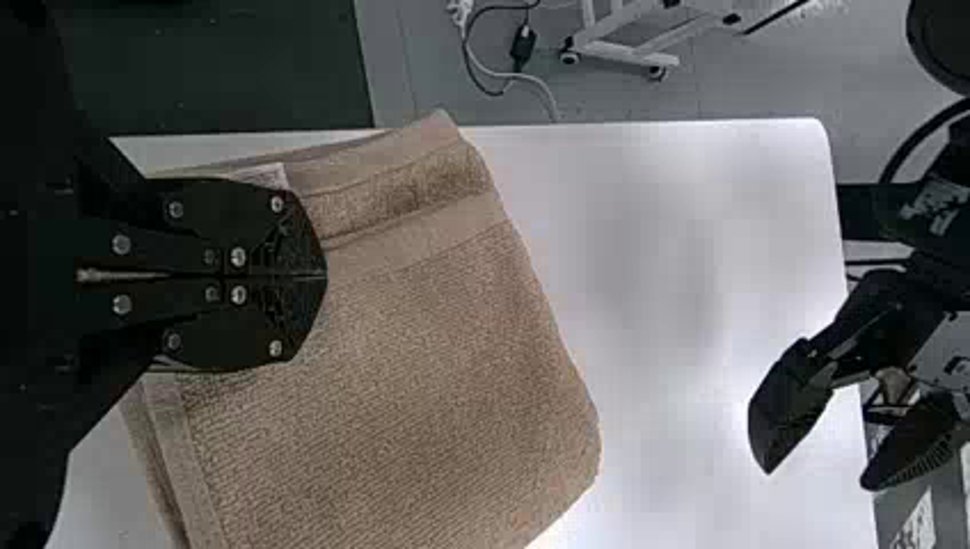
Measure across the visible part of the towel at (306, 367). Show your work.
Real span ≈ 19.8 cm
Edges: (122, 409), (550, 313)
Span in pixels = √((550 - 122)² + (409 - 313)²) = 439 px
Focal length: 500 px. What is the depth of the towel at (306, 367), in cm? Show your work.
Distance = focal length · real span / span in pixels = 500 · 19.8 / 439 = 22.6 cm
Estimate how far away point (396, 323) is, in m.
0.227
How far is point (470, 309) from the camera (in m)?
0.251
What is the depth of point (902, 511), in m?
3.092
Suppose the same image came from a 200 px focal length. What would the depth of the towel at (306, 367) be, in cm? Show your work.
Distance = focal length · real span / span in pixels = 200 · 19.8 / 439 = 9.0 cm
